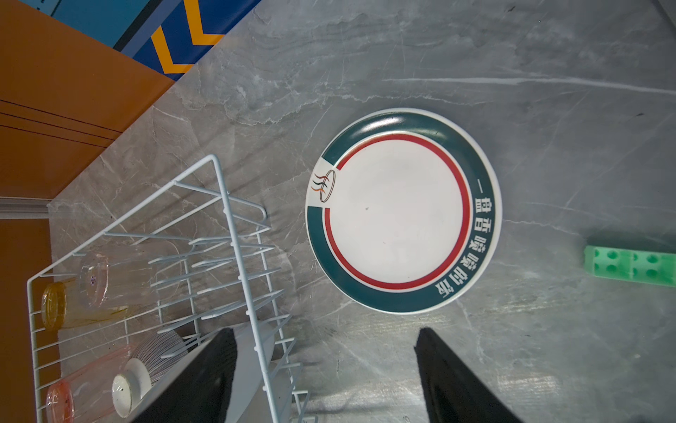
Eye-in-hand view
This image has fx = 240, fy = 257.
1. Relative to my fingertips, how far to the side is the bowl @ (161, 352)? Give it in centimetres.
left by 22.5 cm
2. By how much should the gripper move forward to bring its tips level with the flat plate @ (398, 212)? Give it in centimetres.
14.7 cm
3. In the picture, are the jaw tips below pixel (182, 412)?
no
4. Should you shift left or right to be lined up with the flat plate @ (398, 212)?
right
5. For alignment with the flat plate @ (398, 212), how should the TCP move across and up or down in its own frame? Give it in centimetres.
right by 7.1 cm, down by 2.6 cm
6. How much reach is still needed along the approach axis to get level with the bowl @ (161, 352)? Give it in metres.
0.142 m
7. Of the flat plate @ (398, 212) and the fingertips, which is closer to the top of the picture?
the flat plate @ (398, 212)
